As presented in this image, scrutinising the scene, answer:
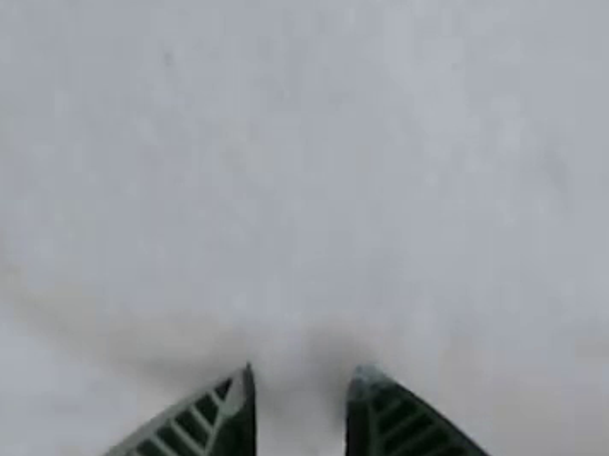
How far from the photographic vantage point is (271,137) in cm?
11.7

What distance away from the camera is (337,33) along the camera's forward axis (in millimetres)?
112

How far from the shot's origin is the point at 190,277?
12.3cm

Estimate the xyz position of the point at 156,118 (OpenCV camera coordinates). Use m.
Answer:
(-0.022, -0.016, 0.115)

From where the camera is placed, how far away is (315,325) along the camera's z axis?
0.126 metres

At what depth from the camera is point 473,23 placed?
0.368 feet

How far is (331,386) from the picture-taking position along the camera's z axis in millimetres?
130

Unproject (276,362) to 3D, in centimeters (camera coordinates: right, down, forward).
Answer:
(-0.5, 2.3, 12.8)

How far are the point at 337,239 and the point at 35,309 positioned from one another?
0.164 feet

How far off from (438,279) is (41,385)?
0.068 metres

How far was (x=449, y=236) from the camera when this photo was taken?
121mm

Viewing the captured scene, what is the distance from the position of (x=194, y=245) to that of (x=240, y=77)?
0.027 m

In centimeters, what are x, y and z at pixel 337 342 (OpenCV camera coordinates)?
(0.6, 1.9, 12.7)

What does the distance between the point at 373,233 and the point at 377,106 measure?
2.0 centimetres

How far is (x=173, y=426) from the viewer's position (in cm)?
10.8

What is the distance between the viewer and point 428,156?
4.63 inches

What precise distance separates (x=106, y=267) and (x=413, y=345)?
0.051m
